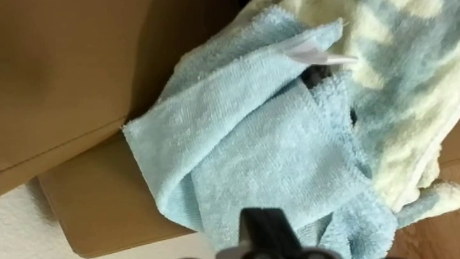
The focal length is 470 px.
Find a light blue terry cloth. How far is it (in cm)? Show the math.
Position in the image: (242, 142)
Endpoints: (148, 185), (351, 128)
Size in the image = √((351 - 148)² + (185 - 128)²) = 211 px
Real size ≈ 13.8 cm
Distance from the camera = focal length × real size / size in the image = 470 × 13.8 / 211 = 30.7 cm
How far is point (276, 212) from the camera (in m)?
0.167
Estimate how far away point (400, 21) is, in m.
0.274
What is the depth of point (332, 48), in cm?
29.1
